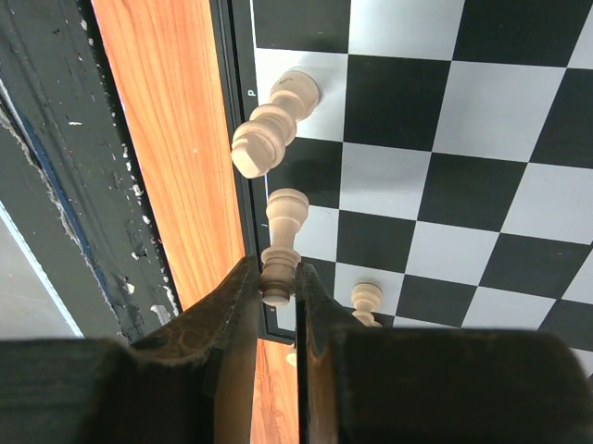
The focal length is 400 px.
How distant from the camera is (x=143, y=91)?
0.198 m

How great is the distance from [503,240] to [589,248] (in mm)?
34

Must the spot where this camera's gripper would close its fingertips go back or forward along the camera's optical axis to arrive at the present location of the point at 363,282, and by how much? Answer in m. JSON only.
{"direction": "forward", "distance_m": 0.066}

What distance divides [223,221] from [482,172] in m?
0.147

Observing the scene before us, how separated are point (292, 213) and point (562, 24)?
10.9 cm

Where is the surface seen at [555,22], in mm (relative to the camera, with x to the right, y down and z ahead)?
(79, -61, 121)

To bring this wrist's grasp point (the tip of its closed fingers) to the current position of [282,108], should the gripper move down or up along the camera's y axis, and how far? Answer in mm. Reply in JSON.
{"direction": "up", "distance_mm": 54}

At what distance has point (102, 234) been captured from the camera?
0.282 metres

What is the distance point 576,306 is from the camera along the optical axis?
0.620 feet

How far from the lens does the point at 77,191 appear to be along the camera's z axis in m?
0.259

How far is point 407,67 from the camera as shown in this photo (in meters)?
0.140

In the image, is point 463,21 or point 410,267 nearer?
point 463,21

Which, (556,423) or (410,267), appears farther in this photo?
(410,267)

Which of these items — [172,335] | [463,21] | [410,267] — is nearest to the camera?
[172,335]

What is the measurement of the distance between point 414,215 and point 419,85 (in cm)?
5.9

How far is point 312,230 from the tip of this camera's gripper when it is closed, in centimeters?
5.5

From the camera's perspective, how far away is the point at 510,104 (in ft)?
0.455

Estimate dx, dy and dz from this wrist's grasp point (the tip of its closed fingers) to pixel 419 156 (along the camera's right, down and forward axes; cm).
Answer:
(5.6, -4.3, 1.1)

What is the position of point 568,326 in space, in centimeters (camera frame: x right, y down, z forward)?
(13.6, 5.3, 19.9)

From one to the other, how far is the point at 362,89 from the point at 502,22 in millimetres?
49

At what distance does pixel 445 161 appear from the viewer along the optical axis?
0.521ft

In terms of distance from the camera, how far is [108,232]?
28.0 cm

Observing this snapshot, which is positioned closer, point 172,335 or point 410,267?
point 172,335

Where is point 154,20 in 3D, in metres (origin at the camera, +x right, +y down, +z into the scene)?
(-0.063, -0.089, 0.173)

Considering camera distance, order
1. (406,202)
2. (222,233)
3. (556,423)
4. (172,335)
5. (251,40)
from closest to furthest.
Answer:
(556,423), (172,335), (251,40), (406,202), (222,233)

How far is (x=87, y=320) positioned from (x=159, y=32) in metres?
0.290

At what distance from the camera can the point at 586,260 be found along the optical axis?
0.562ft
